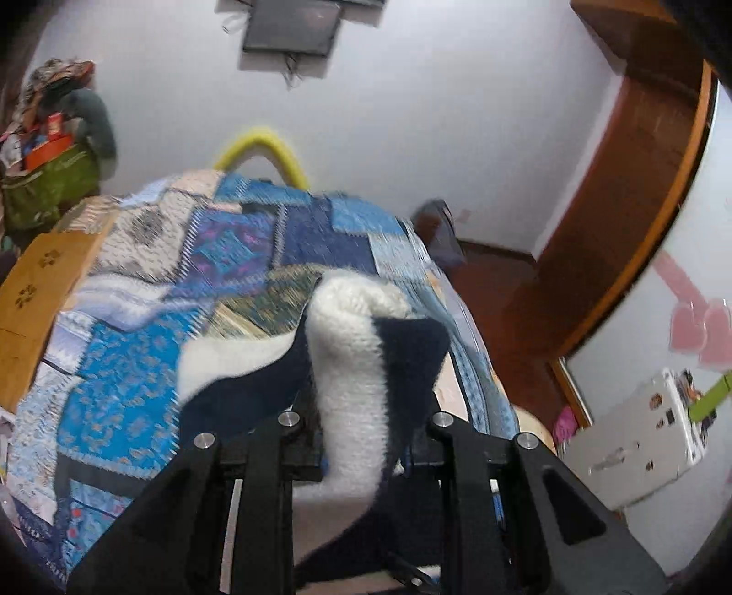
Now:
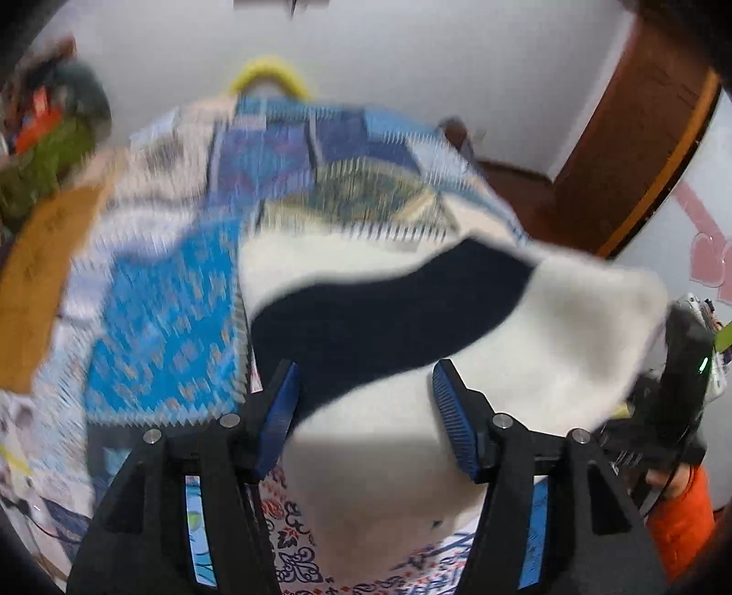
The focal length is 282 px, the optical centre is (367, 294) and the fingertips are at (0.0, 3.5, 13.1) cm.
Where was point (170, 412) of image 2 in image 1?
[122, 466]
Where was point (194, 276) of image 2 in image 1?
[152, 360]
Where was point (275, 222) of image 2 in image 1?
[219, 325]
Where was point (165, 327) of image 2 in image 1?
[125, 397]
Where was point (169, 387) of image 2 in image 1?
[123, 447]
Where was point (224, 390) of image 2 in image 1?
[162, 461]
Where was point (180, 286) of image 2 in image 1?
[141, 365]
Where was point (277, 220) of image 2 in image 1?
[221, 324]
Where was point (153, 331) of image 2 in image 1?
[116, 397]
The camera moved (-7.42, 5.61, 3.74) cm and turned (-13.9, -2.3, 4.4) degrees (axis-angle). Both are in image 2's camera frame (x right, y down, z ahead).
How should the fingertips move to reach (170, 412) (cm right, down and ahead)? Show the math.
Match in image 1: (122, 466)
Lens distortion: too large to triangulate
Depth by eye ≈ 19.0 cm
Right of the camera ≈ -17.7 cm
Down from the camera ≈ 10.6 cm
From the fingertips = (right, down, depth) - fingertips = (-17.7, 10.6, 19.0) - (0.0, 3.5, 13.1) = (-17.7, 7.1, 5.9) cm
Would closing now pinch that exact spot? no
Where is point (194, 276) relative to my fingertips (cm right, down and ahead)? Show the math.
Match in image 1: (152, 360)
Lens distortion: too large to triangulate
Depth by eye ≈ 26.8 cm
Right of the camera ≈ -19.1 cm
Down from the camera ≈ -2.1 cm
From the fingertips = (right, down, depth) - fingertips = (-19.1, -2.1, 26.8) - (0.0, 3.5, 13.1) = (-19.1, -5.6, 13.7) cm
Would closing now pinch that exact spot? no
